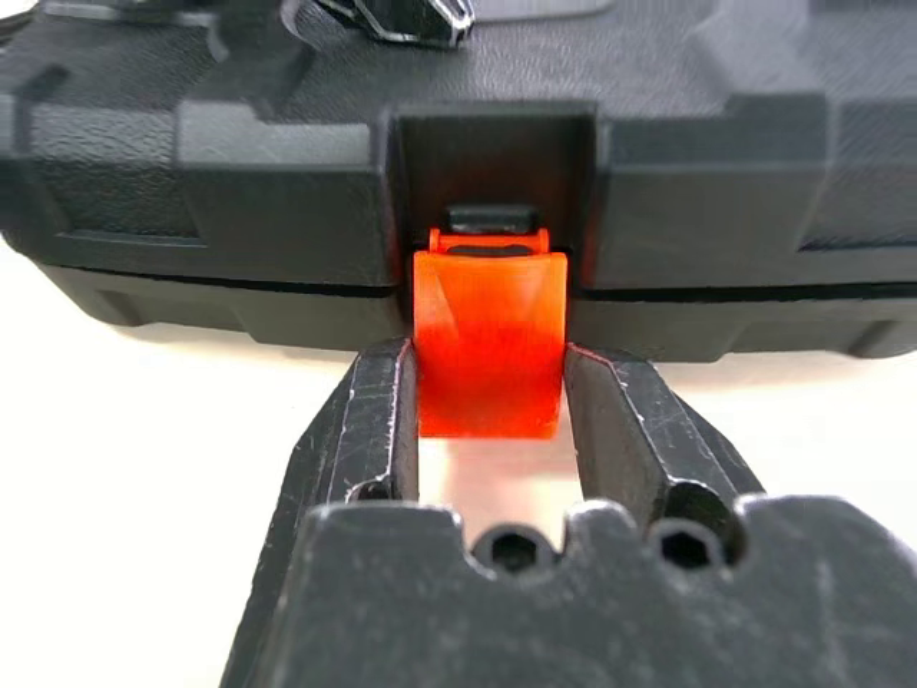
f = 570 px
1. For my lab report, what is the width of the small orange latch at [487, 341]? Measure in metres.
0.028 meters.
